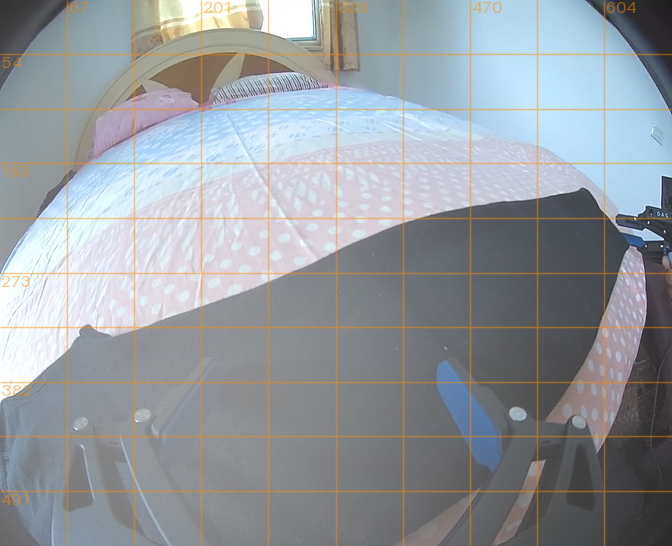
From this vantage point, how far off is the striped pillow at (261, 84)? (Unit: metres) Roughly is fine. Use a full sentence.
Measured from the camera, the striped pillow at (261, 84) is 1.02 meters away.
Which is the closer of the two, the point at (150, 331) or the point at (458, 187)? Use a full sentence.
Out of the point at (150, 331) and the point at (458, 187), closest to the camera is the point at (150, 331).
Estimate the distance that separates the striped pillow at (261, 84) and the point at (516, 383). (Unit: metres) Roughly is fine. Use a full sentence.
distance from the striped pillow at (261, 84) to the point at (516, 383) is roughly 1.53 meters
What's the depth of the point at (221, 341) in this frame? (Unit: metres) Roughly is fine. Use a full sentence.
From the look of it, the point at (221, 341) is 0.12 meters from the camera.
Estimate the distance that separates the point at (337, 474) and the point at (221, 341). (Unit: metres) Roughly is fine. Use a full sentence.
Between the point at (337, 474) and the point at (221, 341), the distance is 0.09 meters.
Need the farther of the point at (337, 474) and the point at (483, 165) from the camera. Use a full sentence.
Measured from the camera, the farther of the point at (337, 474) and the point at (483, 165) is the point at (483, 165).
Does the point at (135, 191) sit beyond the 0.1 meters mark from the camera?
yes
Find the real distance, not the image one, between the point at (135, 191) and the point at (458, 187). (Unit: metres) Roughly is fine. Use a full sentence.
The distance separating the point at (135, 191) and the point at (458, 187) is roughly 0.45 meters.
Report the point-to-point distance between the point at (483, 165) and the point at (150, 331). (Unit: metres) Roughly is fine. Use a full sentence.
Going straight from the point at (483, 165) to the point at (150, 331) covers 0.43 meters.
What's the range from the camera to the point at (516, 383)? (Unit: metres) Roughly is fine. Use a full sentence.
In this image, the depth of the point at (516, 383) is roughly 0.10 meters.
